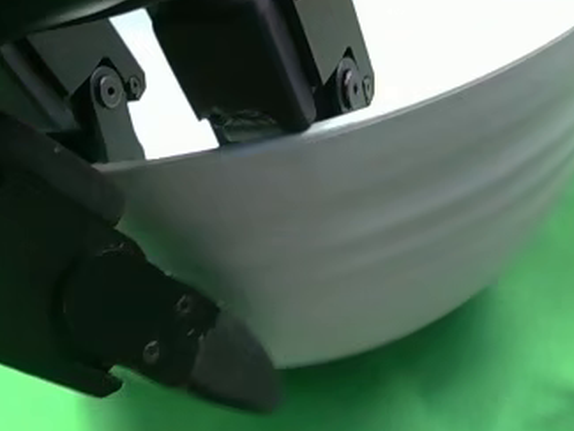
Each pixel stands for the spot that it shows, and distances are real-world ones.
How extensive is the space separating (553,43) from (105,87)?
9.8 centimetres

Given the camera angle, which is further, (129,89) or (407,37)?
(407,37)

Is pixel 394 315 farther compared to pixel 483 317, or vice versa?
pixel 483 317

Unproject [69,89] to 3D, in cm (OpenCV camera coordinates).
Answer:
(-4.7, -2.8, 14.9)

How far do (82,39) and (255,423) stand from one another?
109mm

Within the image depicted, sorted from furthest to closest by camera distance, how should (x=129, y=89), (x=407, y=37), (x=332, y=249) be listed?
(x=407, y=37)
(x=129, y=89)
(x=332, y=249)

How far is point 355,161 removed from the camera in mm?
130

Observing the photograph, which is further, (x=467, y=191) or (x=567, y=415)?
(x=567, y=415)

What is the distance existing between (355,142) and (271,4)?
0.096 ft

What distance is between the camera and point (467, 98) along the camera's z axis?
0.129 m

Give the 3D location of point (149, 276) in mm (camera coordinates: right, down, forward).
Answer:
(-22, 10, 114)

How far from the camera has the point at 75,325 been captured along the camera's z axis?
0.341 ft

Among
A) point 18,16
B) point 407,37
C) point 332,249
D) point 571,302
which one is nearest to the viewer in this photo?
point 18,16

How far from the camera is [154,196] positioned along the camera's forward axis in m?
0.136

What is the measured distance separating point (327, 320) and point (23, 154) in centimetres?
8.7

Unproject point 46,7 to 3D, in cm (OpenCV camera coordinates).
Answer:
(-2.7, -2.3, 7.6)

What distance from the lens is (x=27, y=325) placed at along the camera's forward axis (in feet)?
0.330

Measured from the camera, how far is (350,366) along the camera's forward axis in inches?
7.86

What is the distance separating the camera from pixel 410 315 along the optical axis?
163 mm

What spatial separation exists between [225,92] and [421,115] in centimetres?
3.7

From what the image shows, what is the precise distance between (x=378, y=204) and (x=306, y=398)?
0.253 feet

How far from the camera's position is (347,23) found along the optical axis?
0.137 m

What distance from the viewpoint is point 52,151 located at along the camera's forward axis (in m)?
0.102
